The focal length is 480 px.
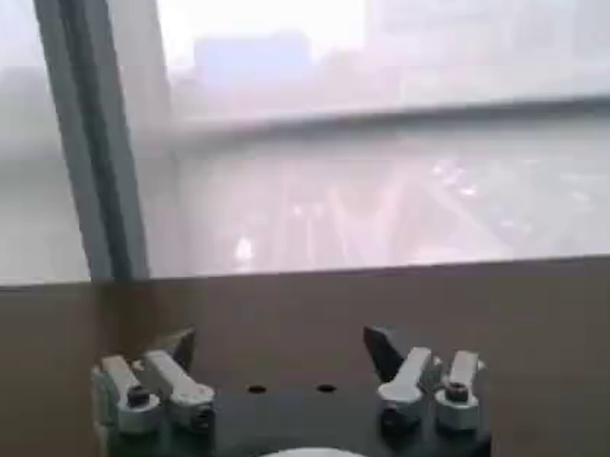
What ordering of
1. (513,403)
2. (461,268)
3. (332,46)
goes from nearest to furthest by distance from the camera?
1. (513,403)
2. (461,268)
3. (332,46)

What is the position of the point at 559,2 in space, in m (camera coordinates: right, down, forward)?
(0.329, -0.294, 0.648)

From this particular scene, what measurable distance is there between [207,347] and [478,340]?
22.6 centimetres

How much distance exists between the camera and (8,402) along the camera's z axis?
346 mm

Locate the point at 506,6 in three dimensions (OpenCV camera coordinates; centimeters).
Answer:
(26.2, -29.1, 64.8)

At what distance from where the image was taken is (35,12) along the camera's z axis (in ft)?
2.041

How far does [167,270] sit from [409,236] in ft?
1.271

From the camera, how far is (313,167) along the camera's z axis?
2.345 ft

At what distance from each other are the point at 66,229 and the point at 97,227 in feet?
0.170

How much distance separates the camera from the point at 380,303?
472mm

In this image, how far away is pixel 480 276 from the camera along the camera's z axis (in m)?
0.514

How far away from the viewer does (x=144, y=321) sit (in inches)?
18.12

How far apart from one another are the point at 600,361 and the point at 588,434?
8.6 centimetres

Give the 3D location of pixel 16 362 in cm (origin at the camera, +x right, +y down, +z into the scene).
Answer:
(-25.4, 11.8, 39.6)

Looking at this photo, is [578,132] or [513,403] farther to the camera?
[578,132]

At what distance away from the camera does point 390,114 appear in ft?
2.270

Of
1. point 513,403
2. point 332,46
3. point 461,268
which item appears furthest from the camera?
point 332,46

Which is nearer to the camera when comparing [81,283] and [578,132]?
[81,283]

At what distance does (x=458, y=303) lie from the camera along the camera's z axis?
1.523ft

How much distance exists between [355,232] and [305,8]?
329 millimetres

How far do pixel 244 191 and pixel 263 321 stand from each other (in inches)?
12.40

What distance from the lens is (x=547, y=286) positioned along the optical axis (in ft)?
1.590
